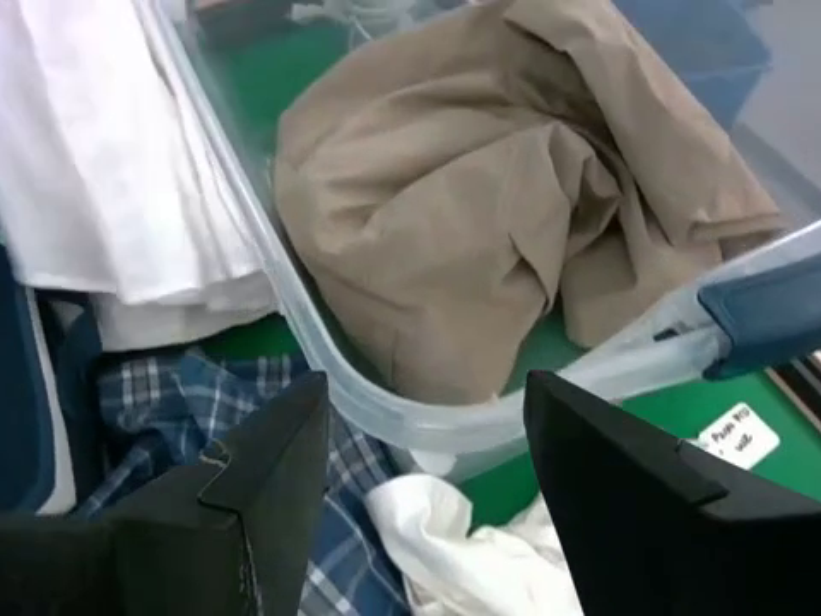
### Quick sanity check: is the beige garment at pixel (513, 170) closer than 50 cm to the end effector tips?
Yes.

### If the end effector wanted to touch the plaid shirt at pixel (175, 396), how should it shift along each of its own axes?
Left: 14.7 cm, down: 12.4 cm, forward: 21.8 cm.

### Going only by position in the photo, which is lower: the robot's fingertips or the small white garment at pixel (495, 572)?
The small white garment at pixel (495, 572).

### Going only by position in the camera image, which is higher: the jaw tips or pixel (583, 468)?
The jaw tips.

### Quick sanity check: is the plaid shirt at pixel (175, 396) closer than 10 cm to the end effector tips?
No.

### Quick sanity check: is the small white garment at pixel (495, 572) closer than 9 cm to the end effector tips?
No.

